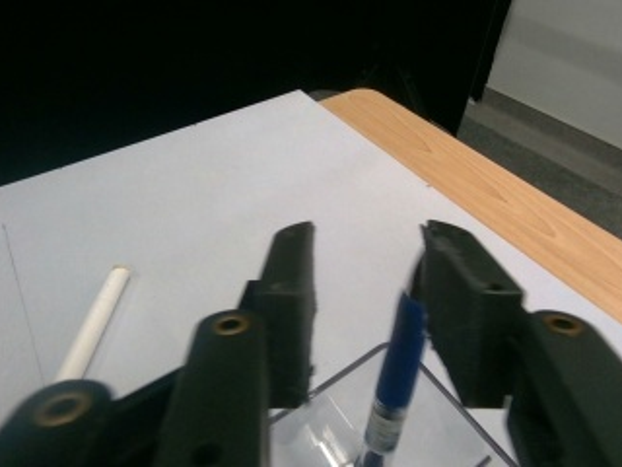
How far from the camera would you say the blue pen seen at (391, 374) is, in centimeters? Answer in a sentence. The camera is separated from the blue pen seen at (391, 374) by 11.4 centimetres.
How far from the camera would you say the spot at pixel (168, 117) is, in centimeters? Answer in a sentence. The camera is separated from the spot at pixel (168, 117) by 81.5 centimetres.
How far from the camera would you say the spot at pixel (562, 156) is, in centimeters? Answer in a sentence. The camera is separated from the spot at pixel (562, 156) by 146.0 centimetres.
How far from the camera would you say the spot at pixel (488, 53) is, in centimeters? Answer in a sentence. The camera is separated from the spot at pixel (488, 53) by 161.0 centimetres.
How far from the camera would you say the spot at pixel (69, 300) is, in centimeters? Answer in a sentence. The camera is separated from the spot at pixel (69, 300) by 27.7 centimetres.
